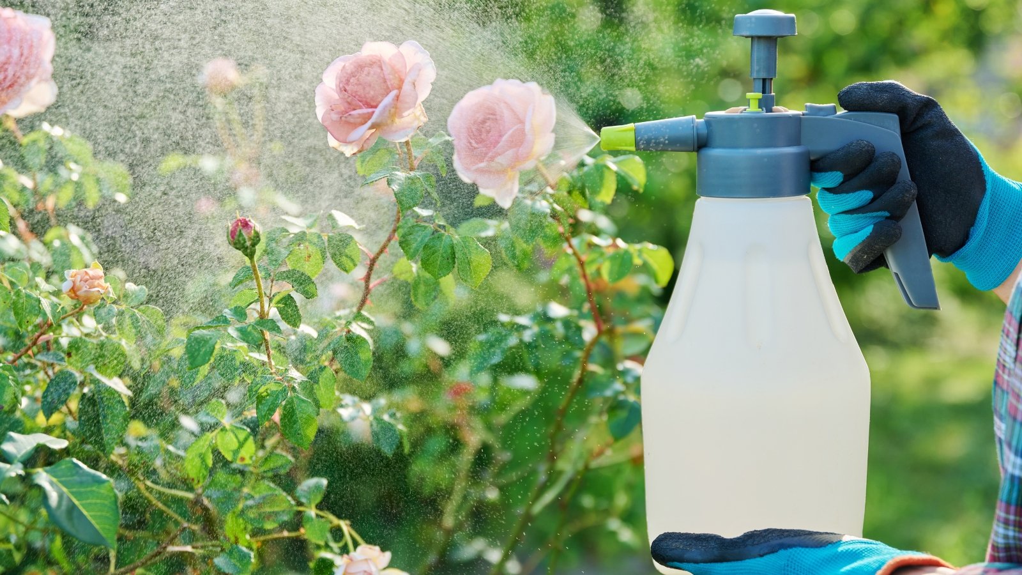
object length the sprayer trigger handle: 11.9 cm
the white plastic bottle body span across: 12.0 cm
the white plastic bottle body at pixel column 755, row 381 distance from the green spray nozzle at pixel column 656, row 135: 14.0 cm
the green spray nozzle at pixel column 656, row 135 maximum length: 5.6 cm
grip width for the green spray nozzle at pixel column 656, row 135: 1.6 cm
